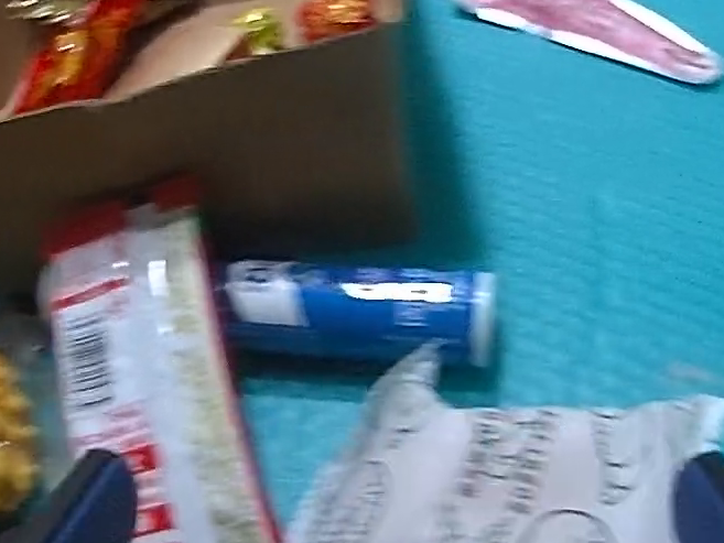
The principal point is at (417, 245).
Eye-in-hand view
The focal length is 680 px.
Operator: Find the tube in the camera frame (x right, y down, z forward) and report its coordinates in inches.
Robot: -0.4, 0.6, 7.5
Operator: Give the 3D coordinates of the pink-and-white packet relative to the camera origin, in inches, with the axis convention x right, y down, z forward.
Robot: 3.6, -4.8, 12.6
